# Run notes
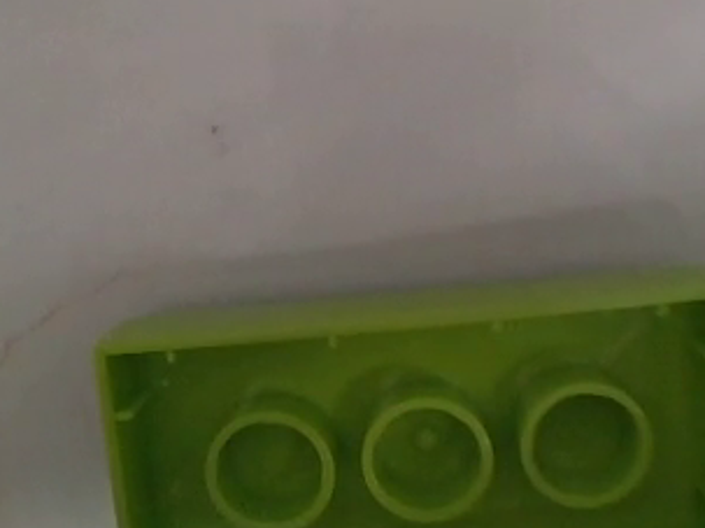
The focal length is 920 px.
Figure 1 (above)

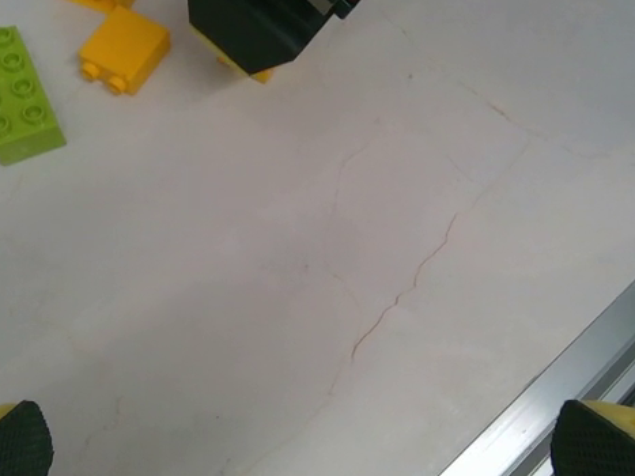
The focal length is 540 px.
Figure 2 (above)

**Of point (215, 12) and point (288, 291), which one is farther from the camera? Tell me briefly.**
Depth comparison of point (288, 291) and point (215, 12): the farther is point (288, 291).

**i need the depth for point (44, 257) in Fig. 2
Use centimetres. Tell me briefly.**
The estimated depth of point (44, 257) in Fig. 2 from the camera is 23.8 centimetres.

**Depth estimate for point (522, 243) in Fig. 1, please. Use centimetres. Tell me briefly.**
The distance between the lens and point (522, 243) in Fig. 1 is 10.2 centimetres.

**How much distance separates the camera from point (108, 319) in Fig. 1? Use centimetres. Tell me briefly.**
Point (108, 319) in Fig. 1 is at a depth of 10.5 centimetres.

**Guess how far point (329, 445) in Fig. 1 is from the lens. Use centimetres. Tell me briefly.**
From where the picture was taken, point (329, 445) in Fig. 1 is about 9.6 centimetres away.

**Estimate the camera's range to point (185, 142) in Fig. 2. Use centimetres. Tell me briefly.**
Point (185, 142) in Fig. 2 appears at a camera distance of 27.3 centimetres.

